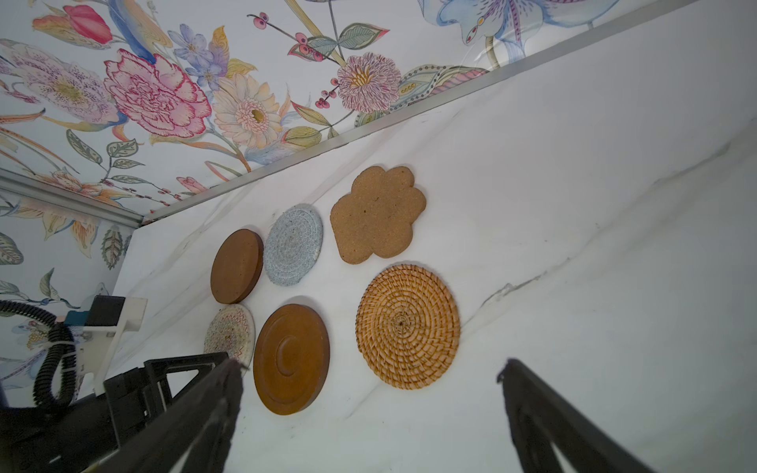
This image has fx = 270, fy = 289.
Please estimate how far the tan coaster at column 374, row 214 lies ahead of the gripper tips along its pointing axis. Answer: Around 8.9 in.
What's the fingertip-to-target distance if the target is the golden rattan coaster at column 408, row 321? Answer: Around 6.6 in.
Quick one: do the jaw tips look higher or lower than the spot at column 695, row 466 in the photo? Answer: Higher.
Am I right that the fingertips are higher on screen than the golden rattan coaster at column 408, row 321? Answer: No.
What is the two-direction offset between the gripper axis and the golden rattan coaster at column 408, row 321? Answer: Right by 1.4 in; down by 4.0 in.
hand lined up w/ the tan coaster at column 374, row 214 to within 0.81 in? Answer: No.
